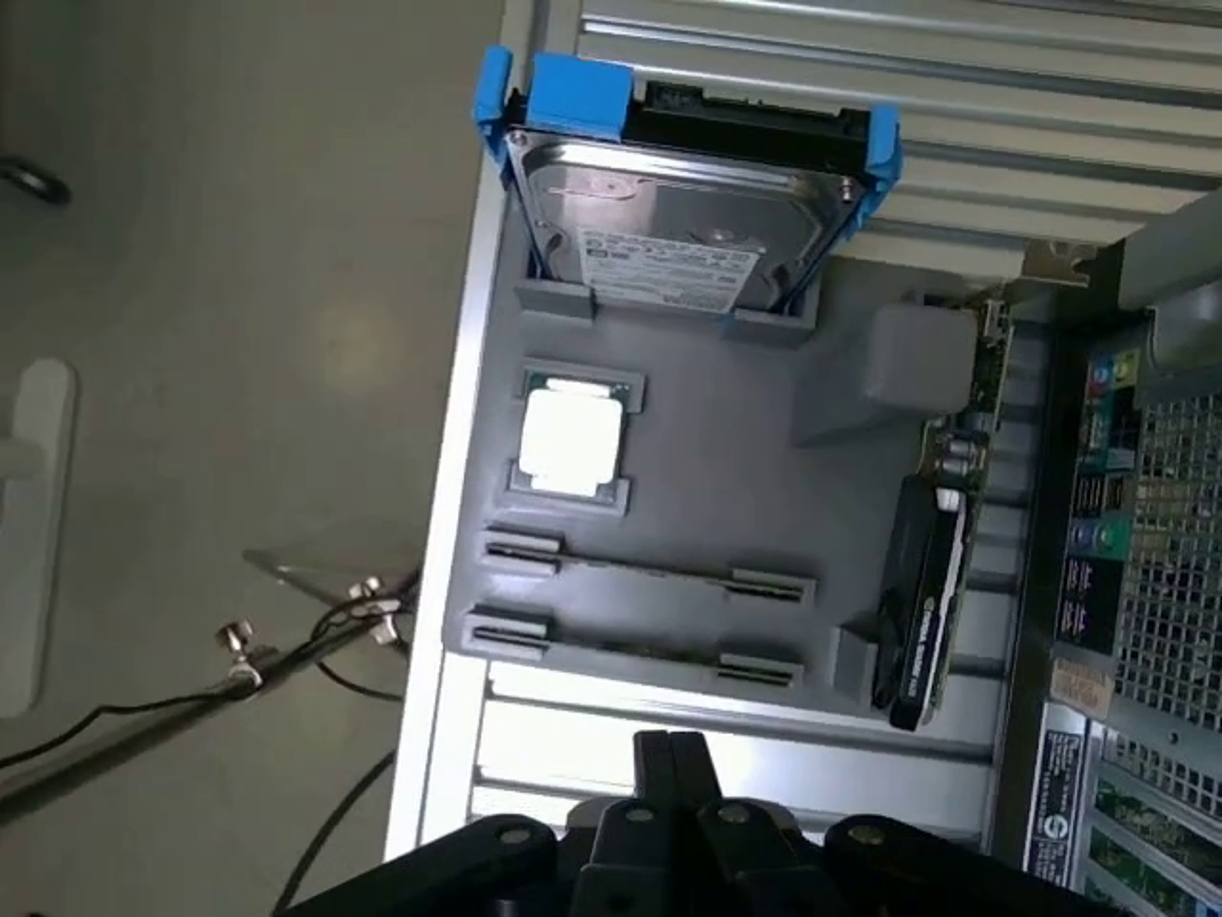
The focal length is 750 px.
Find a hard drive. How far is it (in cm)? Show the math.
Position in the image: (673, 199)
Opposite edges: (504, 166), (859, 223)
Size in the image = √((859 − 504)² + (223 − 166)²) = 360 px
Real size ≈ 10.5 cm
Depth = focal length × real size / size in the image = 750 × 10.5 / 360 = 21.9 cm
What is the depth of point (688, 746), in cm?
13.9
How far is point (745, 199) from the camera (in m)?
0.208
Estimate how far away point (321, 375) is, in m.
1.232
